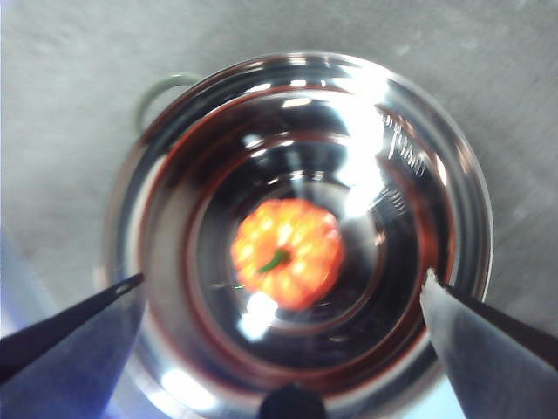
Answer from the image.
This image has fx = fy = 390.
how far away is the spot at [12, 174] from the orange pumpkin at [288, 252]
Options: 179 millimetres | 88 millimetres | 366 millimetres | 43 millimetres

366 millimetres

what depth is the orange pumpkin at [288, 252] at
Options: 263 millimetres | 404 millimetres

263 millimetres

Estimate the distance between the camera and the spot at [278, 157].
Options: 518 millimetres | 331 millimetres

331 millimetres

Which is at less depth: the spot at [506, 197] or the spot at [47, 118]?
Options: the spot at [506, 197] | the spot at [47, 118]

the spot at [506, 197]

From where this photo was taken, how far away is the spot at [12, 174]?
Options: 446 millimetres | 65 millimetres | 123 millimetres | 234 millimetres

446 millimetres

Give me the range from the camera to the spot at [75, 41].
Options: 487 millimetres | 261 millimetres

487 millimetres

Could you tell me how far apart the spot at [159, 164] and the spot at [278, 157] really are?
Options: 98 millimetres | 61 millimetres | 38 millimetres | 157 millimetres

98 millimetres

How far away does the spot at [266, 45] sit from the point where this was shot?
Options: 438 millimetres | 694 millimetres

438 millimetres

